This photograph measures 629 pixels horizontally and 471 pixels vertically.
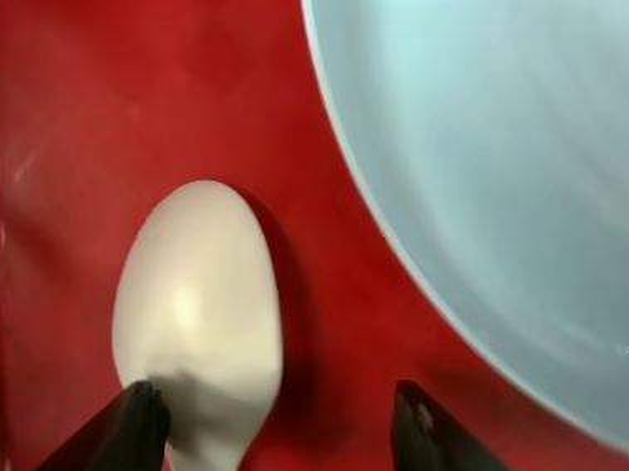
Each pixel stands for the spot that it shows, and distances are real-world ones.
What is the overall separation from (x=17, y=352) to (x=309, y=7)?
86 mm

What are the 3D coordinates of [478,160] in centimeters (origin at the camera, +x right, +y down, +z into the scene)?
(3.2, -1.5, 10.6)

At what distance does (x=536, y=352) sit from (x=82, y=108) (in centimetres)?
9.5

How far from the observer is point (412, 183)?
10.1 cm

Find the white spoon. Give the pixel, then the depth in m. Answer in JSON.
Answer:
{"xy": [199, 317], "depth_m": 0.091}

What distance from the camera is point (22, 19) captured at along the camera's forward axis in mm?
100

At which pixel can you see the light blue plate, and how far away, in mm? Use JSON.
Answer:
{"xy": [578, 135], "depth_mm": 108}

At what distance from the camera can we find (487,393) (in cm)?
11.2

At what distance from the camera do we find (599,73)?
10.7 cm

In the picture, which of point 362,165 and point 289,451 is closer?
point 362,165

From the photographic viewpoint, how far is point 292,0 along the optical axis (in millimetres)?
104

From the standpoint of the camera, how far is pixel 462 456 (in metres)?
0.068

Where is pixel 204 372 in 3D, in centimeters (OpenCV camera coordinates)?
(-1.9, 2.3, 9.1)

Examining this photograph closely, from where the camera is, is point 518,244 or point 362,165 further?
point 518,244

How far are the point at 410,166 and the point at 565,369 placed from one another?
0.044 meters

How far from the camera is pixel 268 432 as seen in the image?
0.359 ft

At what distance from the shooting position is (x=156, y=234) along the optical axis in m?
0.097

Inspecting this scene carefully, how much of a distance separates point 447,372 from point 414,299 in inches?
0.64
